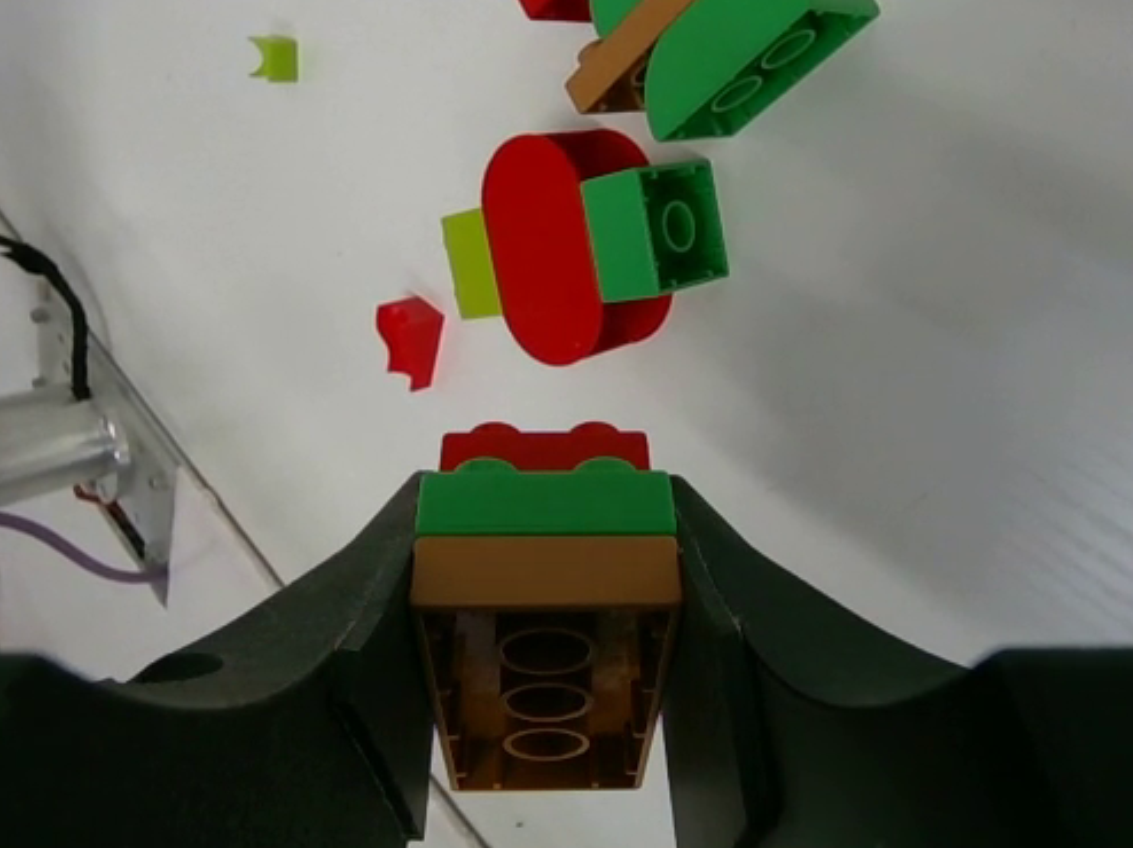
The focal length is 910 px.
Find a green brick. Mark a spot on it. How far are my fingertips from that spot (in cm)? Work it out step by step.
Where the fingertips would meet: at (547, 493), depth ≈ 14.9 cm
Green brick: at (652, 214), depth ≈ 22.5 cm
Ahead = object depth − fingertip depth = 22.5 − 14.9 = 7.6 cm
Right of the fingertips ≈ 2.5 cm
Down from the fingertips ≈ -5.8 cm
Distance = √(ahead² + right² + down²) = √(7.6² + 2.5² + (-5.8)²) = 9.9 cm
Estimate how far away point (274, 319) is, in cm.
41.5
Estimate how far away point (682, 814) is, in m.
0.109
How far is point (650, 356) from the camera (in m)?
0.266
